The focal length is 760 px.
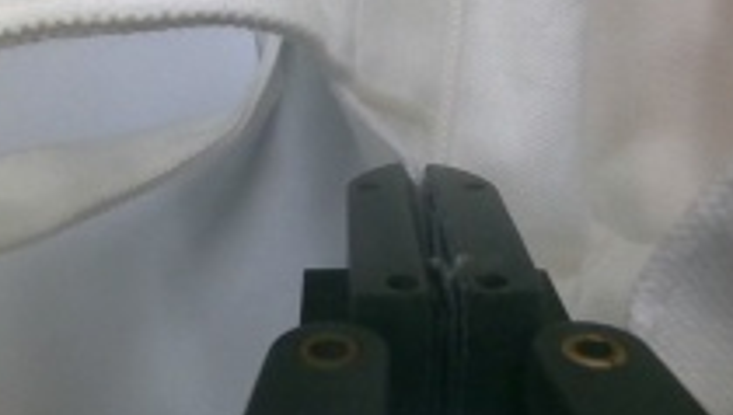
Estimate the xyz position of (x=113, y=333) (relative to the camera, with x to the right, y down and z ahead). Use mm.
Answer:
(-55, 27, 165)

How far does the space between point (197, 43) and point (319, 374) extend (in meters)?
0.147

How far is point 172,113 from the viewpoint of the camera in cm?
18.8

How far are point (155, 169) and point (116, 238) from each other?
0.019 metres

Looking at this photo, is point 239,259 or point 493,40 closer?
point 493,40

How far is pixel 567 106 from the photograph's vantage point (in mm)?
126

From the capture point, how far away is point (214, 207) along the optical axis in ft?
0.575

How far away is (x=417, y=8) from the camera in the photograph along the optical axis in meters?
0.124

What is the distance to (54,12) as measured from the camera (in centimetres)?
8.9

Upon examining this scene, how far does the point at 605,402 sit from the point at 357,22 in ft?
0.250

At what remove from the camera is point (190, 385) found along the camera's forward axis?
0.519ft

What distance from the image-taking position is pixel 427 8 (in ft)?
0.409

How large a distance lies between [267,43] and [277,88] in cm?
1.2

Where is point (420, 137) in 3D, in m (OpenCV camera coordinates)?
(0.009, -0.011, 0.124)

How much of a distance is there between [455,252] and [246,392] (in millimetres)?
86

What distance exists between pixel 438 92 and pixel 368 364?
65mm

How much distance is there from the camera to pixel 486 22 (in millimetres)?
124

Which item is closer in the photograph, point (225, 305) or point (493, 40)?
point (493, 40)

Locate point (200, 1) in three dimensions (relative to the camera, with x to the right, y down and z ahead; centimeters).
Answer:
(-2.1, -2.6, 9.4)

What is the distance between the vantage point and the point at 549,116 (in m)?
0.126
